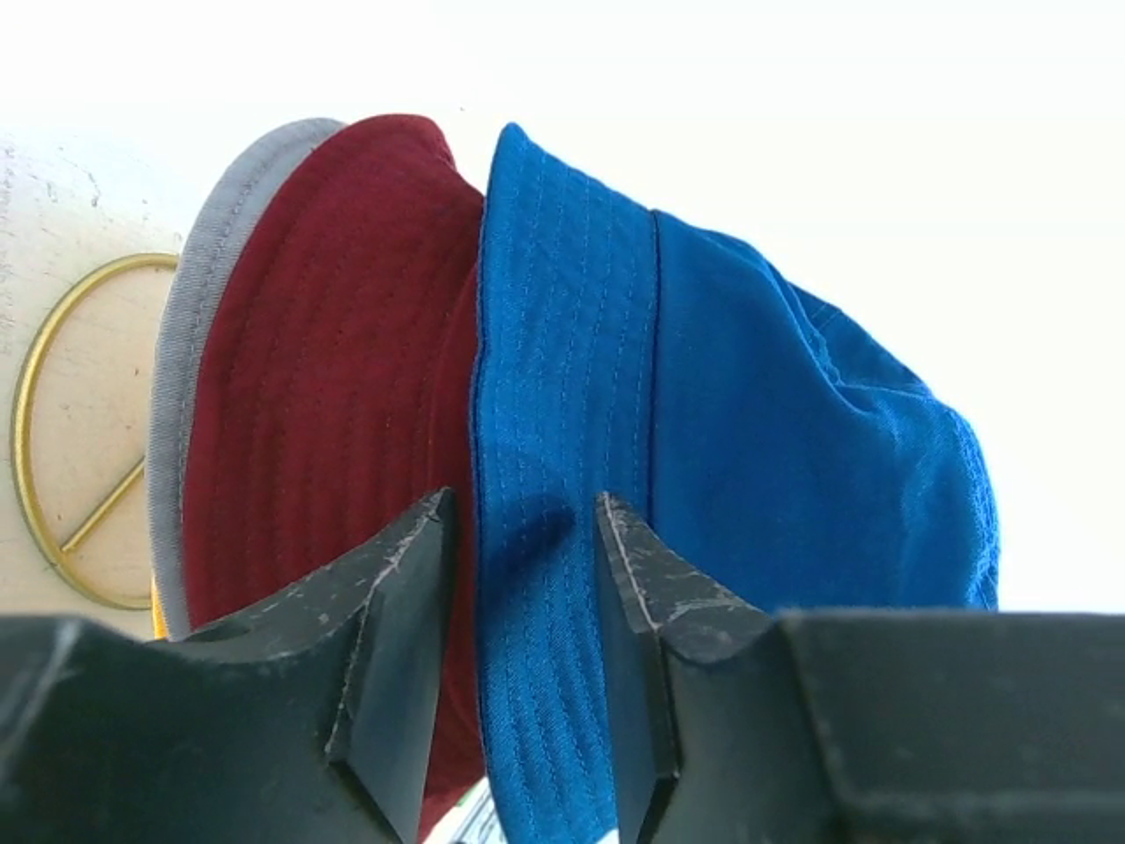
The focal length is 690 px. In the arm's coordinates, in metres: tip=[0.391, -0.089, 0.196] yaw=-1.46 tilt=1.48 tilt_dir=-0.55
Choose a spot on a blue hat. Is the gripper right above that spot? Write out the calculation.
Blue hat: pixel (658, 373)
Going straight down, the gripper lands at: (398, 504)
Error right in the image ≈ 0.015 m
Error up in the image ≈ 0.030 m
Image right, in the arm's axes = (cos(yaw), sin(yaw)) = (cos(-1.46), sin(-1.46)) = (0.111, -0.994)
Image up, in the arm's axes = (-sin(yaw), cos(yaw)) = (0.994, 0.111)
Move = error right × image right + error up × image up = 0.015 × (0.111, -0.994) + 0.030 × (0.994, 0.111) = (0.031, -0.012) m
Goal = tip + move = (0.391, -0.089) + (0.031, -0.012) = (0.422, -0.101) m
Length of the move = √(0.031² + (-0.012)²) = 0.033 m
Lined up (within 0.02 m)? 0.033 ≥ 0.02, so no
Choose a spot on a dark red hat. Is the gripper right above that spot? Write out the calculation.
Dark red hat: pixel (341, 341)
Going straight down, the gripper lands at: (398, 504)
Error right in the image ≈ 0.004 m
Error up in the image ≈ 0.038 m
Image right, in the arm's axes = (cos(yaw), sin(yaw)) = (cos(-1.46), sin(-1.46)) = (0.111, -0.994)
Image up, in the arm's axes = (-sin(yaw), cos(yaw)) = (0.994, 0.111)
Move = error right × image right + error up × image up = 0.004 × (0.111, -0.994) + 0.038 × (0.994, 0.111) = (0.038, 0.000) m
Goal = tip + move = (0.391, -0.089) + (0.038, 0.000) = (0.429, -0.089) m
Length of the move = √(0.038² + 0.000²) = 0.038 m
Lined up (within 0.02 m)? 0.038 ≥ 0.02, so no
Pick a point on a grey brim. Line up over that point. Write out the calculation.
Grey brim: pixel (259, 171)
Going straight down, the gripper lands at: (398, 504)
Error right in the image ≈ 0.006 m (measured parallel to the ground, though from here the point appears left of the landing spot)
Error up in the image ≈ 0.081 m
Image right, in the arm's axes = (cos(yaw), sin(yaw)) = (cos(-1.46), sin(-1.46)) = (0.111, -0.994)
Image up, in the arm's axes = (-sin(yaw), cos(yaw)) = (0.994, 0.111)
Move = error right × image right + error up × image up = 0.006 × (0.111, -0.994) + 0.081 × (0.994, 0.111) = (0.081, 0.003) m
Goal = tip + move = (0.391, -0.089) + (0.081, 0.003) = (0.472, -0.086) m
Length of the move = √(0.081² + 0.003²) = 0.081 m
Already lined up (within 0.02 m)? 0.081 ≥ 0.02, so no
